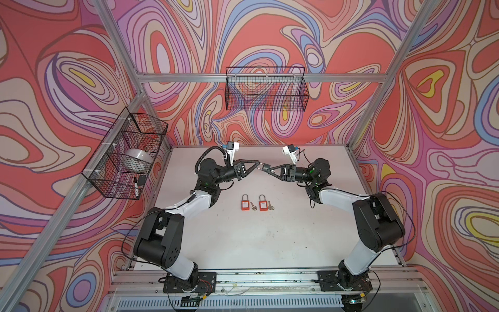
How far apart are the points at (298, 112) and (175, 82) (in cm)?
68.4
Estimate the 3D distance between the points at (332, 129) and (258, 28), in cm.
72.0
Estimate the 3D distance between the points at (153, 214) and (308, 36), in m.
0.91
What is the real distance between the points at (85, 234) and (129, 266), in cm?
25.7
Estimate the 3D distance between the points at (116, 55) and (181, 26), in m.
0.30
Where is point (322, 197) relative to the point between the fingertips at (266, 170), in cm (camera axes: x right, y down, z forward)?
19.3, 9.4, -7.9
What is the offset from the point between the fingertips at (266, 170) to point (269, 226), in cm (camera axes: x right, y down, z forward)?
2.3, 27.2, 14.7
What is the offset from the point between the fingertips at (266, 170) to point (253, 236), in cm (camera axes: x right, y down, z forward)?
-5.2, 30.6, 11.2
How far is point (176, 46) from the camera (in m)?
0.84
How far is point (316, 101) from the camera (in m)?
1.06
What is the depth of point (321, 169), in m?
0.67
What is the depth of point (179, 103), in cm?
104.6
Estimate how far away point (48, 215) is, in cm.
52.6
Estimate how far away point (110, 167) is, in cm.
71.6
